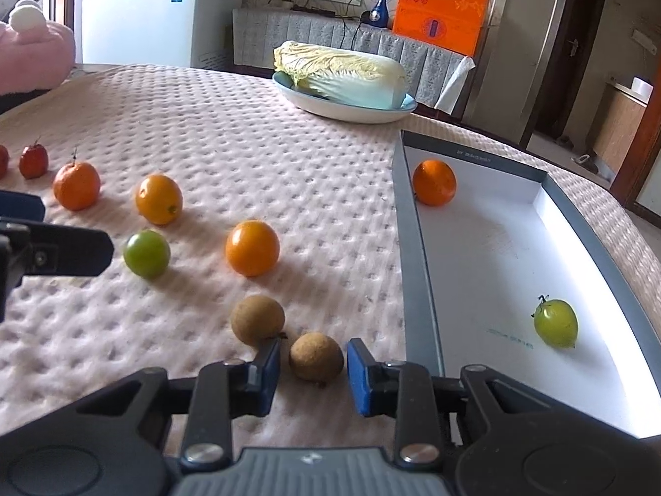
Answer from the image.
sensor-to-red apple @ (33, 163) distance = 25.1cm
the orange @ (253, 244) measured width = 3.2cm
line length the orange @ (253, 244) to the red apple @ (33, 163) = 23.6cm
